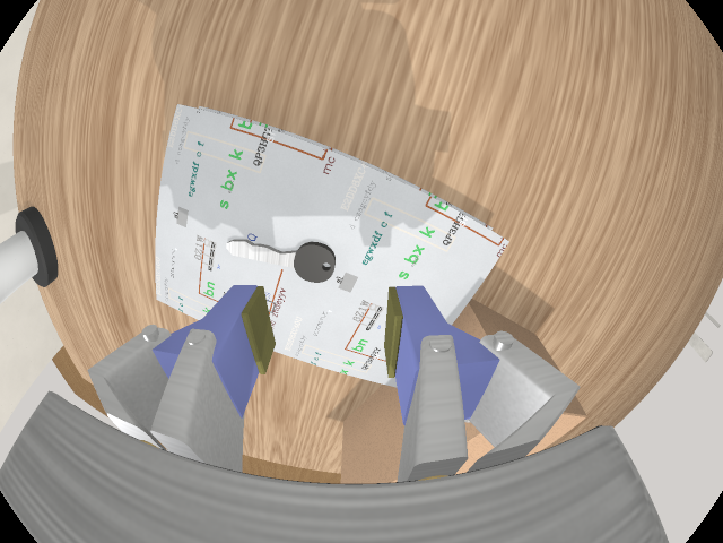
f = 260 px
What is the depth value of the key @ 296,259? approx. 11.5 cm
The book @ 293,210 — depth? approx. 10.8 cm
Tell me whether the surface at 342,411 is closer to the camera than the surface at 450,320. Answer yes or no. no
How far is the surface at 313,401 beyond the surface at 508,161 as seen from the camera? approx. 9.1 cm
how far away is the surface at 182,89 from the camera in this shot approx. 9.3 cm
